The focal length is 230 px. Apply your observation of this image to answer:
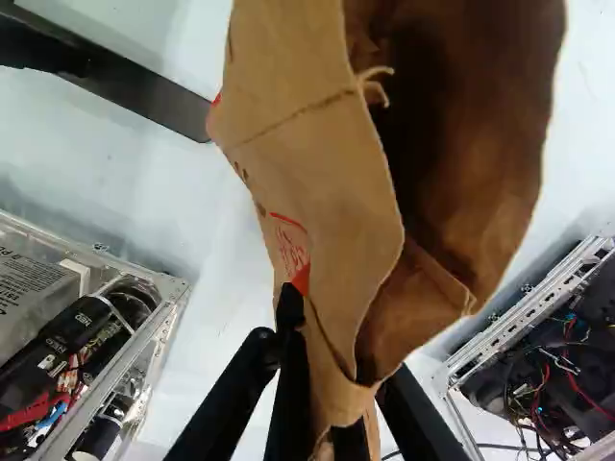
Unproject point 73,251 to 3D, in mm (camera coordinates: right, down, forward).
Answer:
(-434, 22, 402)

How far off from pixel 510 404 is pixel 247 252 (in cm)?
67.9

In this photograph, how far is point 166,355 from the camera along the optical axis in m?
0.613

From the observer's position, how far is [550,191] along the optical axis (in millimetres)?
468

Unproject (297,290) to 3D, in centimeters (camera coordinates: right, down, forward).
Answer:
(-1.0, 2.8, 12.4)

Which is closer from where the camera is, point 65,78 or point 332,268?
point 332,268

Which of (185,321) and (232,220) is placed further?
(185,321)

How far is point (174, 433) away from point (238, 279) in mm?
689

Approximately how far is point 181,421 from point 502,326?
0.973 meters

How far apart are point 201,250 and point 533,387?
0.772m

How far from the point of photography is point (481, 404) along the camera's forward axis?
20.60 inches

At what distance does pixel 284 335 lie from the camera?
12.5 centimetres

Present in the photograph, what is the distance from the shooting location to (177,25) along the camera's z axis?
341mm

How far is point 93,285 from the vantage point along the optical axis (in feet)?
1.290

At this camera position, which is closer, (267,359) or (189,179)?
(267,359)

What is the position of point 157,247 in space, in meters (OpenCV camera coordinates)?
(-0.337, 0.017, 0.484)

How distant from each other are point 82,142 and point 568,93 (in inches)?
34.49

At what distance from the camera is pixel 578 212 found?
1.599 ft

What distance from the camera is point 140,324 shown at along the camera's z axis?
1.361ft

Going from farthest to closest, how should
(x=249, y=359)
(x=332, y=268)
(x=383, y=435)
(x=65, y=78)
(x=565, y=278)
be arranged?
(x=383, y=435), (x=565, y=278), (x=65, y=78), (x=249, y=359), (x=332, y=268)

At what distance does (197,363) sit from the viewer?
629mm

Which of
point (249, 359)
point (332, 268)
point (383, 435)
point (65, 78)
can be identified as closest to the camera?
point (332, 268)

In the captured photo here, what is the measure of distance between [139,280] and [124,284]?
2.6cm
